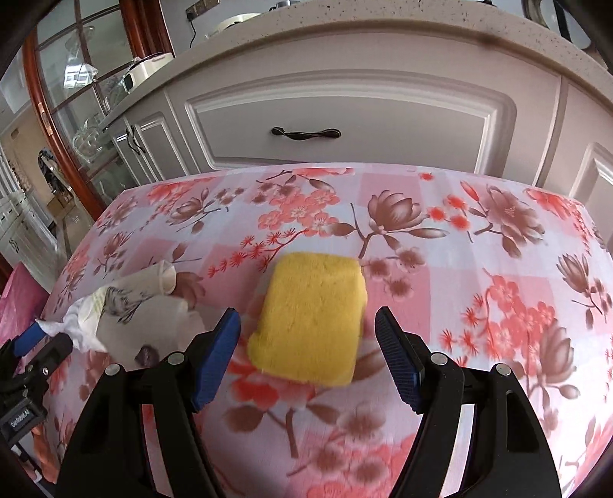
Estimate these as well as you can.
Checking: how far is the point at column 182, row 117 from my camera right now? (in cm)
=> The camera is 44.7 cm from the point at column 182, row 117.
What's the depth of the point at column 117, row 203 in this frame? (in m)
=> 0.327 m.
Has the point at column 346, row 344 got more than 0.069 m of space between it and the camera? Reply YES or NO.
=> YES
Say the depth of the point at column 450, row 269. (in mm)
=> Maybe 139 mm.
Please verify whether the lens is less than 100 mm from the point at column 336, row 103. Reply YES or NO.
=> NO
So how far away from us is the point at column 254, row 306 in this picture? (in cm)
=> Its depth is about 14.8 cm.
